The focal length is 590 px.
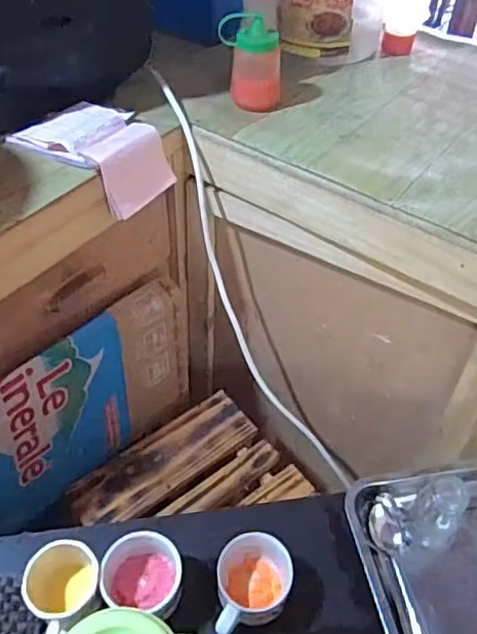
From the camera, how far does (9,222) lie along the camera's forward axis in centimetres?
67.3

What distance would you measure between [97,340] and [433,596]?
532mm

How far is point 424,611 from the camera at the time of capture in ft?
2.241

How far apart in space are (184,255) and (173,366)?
0.188m

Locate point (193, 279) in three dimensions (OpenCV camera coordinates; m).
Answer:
(-0.079, -0.067, 1.034)

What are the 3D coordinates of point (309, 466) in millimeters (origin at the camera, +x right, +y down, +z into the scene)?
(140, 297, 1183)

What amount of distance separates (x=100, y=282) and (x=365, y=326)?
0.402 meters

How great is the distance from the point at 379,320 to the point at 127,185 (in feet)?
1.335

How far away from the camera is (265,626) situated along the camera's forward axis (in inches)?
26.19

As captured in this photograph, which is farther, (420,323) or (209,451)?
(209,451)

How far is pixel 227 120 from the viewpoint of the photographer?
2.772 feet

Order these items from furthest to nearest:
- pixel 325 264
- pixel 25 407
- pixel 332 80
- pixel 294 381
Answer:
pixel 294 381, pixel 332 80, pixel 325 264, pixel 25 407

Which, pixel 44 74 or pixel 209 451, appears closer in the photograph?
pixel 44 74

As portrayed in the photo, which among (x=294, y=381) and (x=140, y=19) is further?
(x=294, y=381)

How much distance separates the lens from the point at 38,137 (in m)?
0.781

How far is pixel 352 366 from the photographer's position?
961 mm

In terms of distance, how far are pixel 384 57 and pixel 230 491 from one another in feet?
2.569

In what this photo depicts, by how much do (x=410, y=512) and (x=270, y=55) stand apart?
0.642 meters

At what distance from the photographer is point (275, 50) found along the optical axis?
32.76 inches

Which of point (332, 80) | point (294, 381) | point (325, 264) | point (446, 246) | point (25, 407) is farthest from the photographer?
point (294, 381)

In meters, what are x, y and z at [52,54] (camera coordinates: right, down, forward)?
(-0.242, -0.343, 0.760)

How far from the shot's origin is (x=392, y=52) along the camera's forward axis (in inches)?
40.32

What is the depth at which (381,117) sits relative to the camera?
2.858 feet
